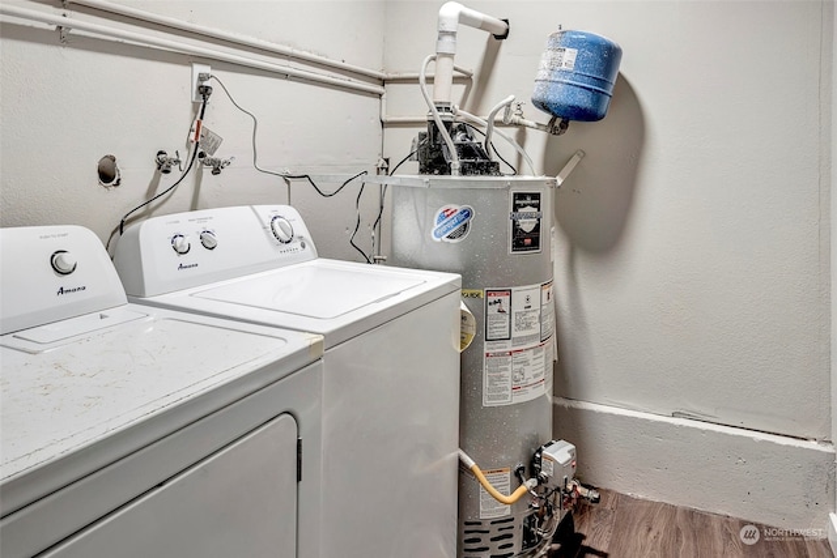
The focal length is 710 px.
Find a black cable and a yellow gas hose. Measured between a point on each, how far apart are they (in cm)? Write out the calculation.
Black cable: at (178, 180), depth ≈ 218.0 cm
Yellow gas hose: at (493, 489), depth ≈ 226.2 cm
Gap across the image ≈ 137.0 cm
Depth gap = 226.2 − 218.0 = 8.2 cm
Distance = √(gap across the image² + depth gap²) = √(137.0² + 8.2²) = 137.2 cm
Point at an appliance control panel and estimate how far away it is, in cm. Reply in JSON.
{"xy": [208, 247], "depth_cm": 200.1}
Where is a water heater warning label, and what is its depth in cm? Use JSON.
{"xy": [518, 344], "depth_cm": 227.6}
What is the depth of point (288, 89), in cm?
257.8
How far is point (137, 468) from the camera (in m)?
1.174
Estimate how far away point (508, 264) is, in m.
2.219
